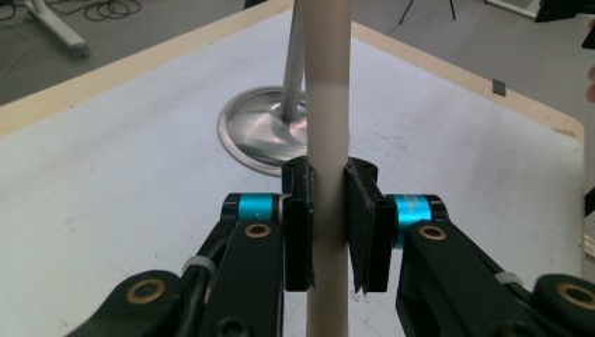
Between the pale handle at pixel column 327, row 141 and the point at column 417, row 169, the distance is 28.1 cm.
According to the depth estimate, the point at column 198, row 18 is 177.3 cm from the camera.
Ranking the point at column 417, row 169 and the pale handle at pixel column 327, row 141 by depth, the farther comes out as the point at column 417, row 169.
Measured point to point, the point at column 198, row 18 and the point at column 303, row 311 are 192.3 cm apart.
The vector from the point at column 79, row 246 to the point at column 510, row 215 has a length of 39.7 cm.
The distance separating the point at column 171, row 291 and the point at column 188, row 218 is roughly 21.7 cm.
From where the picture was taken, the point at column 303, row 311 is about 22.6 cm away.
